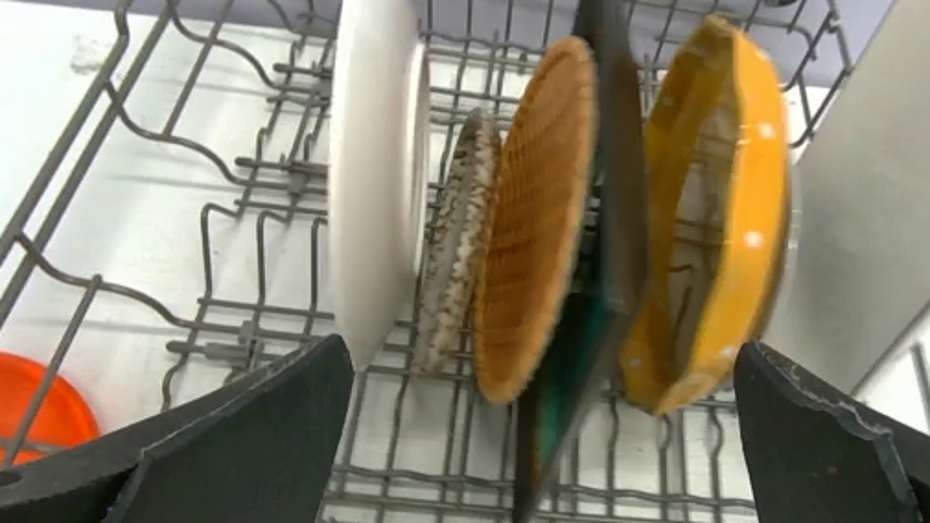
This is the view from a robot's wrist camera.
If this photo were rotated 90 degrees clockwise, would the orange plate at x=65, y=424 end up nearer the bottom or top? Answer: top
Which half of the picture would contain the part of the orange plate at x=65, y=424, right or left, after a flip that keeps the top and bottom edges where they are? Answer: right
